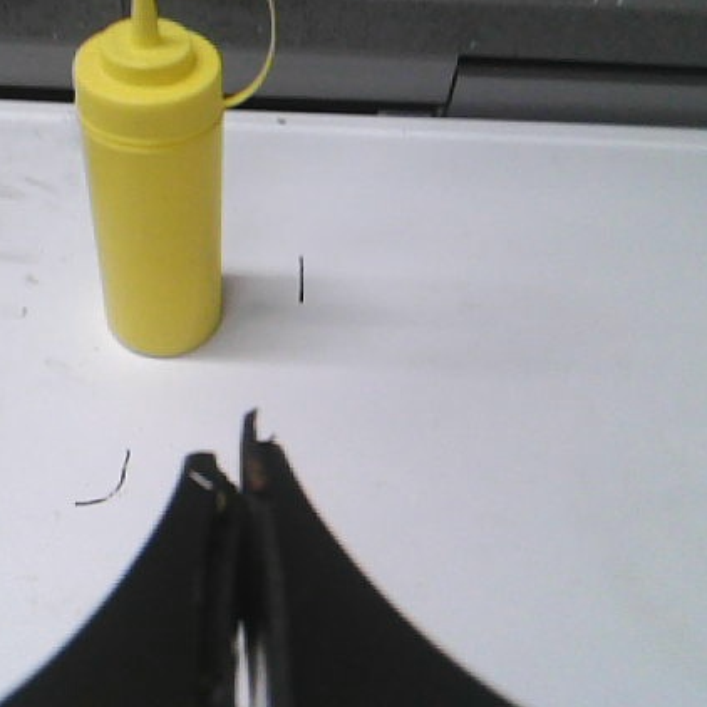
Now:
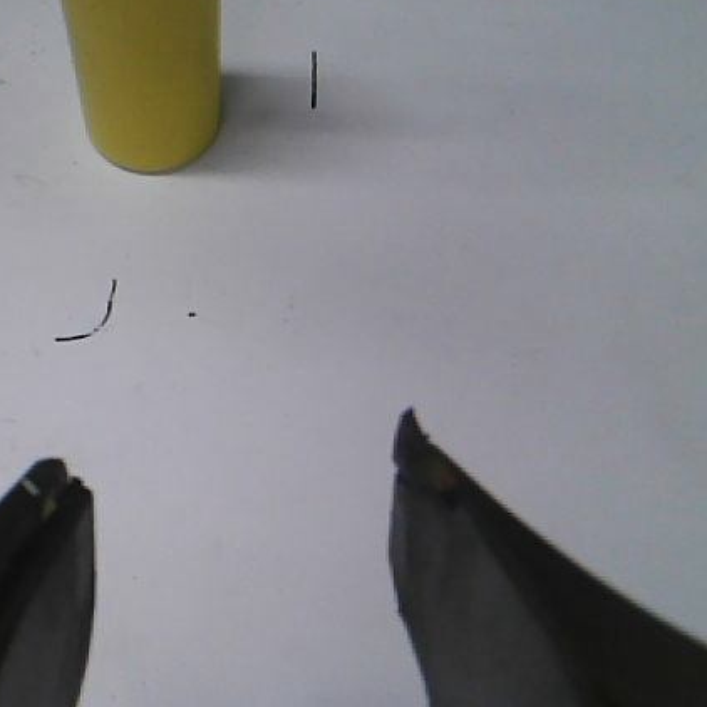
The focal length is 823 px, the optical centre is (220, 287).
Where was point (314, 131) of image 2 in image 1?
[302, 321]
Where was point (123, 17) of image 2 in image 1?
[142, 232]
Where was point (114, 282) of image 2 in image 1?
[128, 452]
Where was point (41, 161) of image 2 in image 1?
[66, 348]
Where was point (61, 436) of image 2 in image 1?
[77, 592]
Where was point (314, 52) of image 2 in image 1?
[301, 257]
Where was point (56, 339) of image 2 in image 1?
[75, 503]
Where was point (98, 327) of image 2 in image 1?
[113, 492]
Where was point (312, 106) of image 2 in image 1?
[300, 300]
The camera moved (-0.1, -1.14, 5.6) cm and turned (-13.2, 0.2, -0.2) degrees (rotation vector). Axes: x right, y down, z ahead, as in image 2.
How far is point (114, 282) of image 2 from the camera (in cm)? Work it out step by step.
Same point in image 1: (128, 452)
Lens distortion: small
Without the rotation = (128, 452) rotated by (13.2, -0.2, 0.2) degrees = (127, 260)
Parallax in y = 260 - 282 = -22 px
Pixels from centre = 260 - 287 = -27 px
Depth = (focal length * move down - pixels from centre * move ahead) / parallax = (823 * (-1.14) - (-27) * 5.6) / (-22) = (-938.22 - (-151.2)) / (-22) = -787.02 / (-22) = 35.8 cm
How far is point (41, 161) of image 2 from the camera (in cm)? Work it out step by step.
Same point in image 1: (66, 348)
Lens distortion: small
Without the rotation = (66, 348) rotated by (13.2, -0.2, 0.2) degrees = (62, 157)
Parallax in x = 62 - 41 = 21 px
Pixels from centre = 62 - 220 = -158 px
Depth = (focal length * move right - pixels from centre * move ahead) / parallax = (823 * (-0.1) - (-158) * 5.6) / 21 = (-82.3 - (-884.8)) / 21 = 802.5 / 21 = 38.2 cm
